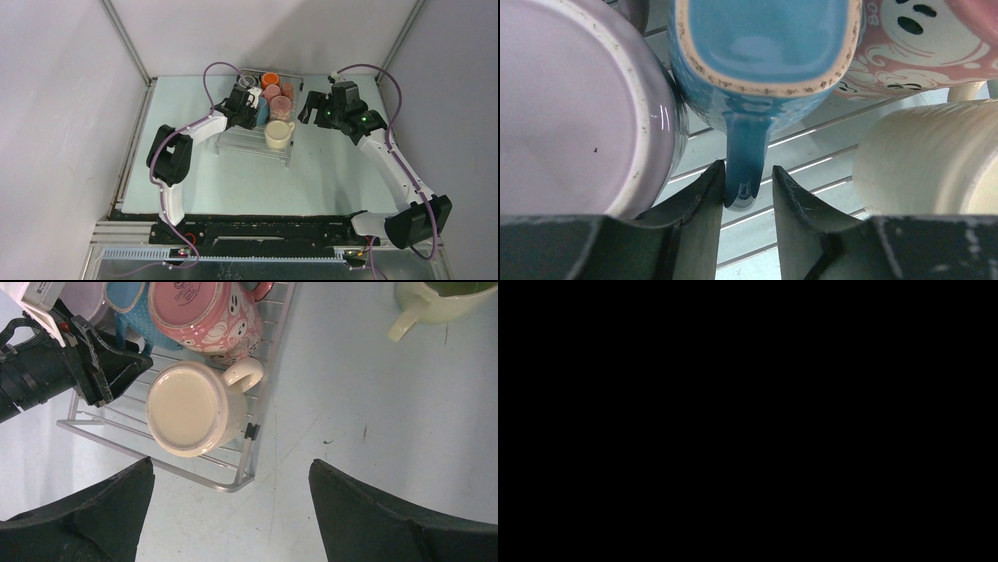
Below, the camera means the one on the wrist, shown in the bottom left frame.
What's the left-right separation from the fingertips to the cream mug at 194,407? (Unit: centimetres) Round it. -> left 4
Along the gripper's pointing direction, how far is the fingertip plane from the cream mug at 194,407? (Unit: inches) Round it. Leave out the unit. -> 5
